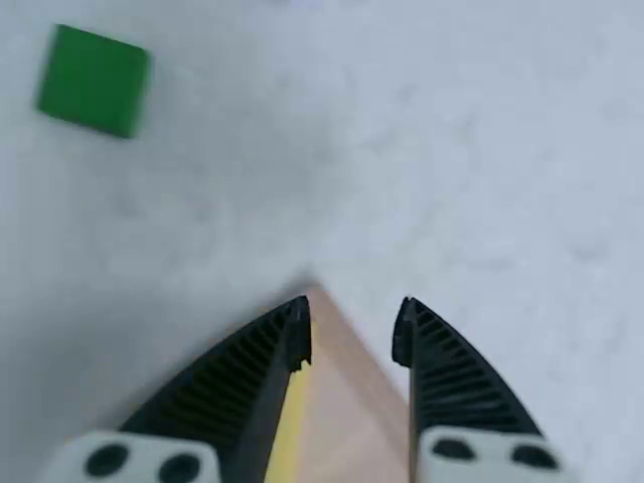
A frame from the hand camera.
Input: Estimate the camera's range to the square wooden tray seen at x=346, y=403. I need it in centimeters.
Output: Roughly 18.6cm.
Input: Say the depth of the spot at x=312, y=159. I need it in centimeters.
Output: It's about 18.2cm away.
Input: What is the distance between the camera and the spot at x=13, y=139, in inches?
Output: Maybe 6.8in.
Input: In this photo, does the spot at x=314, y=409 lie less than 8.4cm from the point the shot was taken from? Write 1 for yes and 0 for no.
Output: 0
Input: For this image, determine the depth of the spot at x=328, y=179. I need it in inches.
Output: 7.2in.
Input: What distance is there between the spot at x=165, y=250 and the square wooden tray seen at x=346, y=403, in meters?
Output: 0.095m or so.
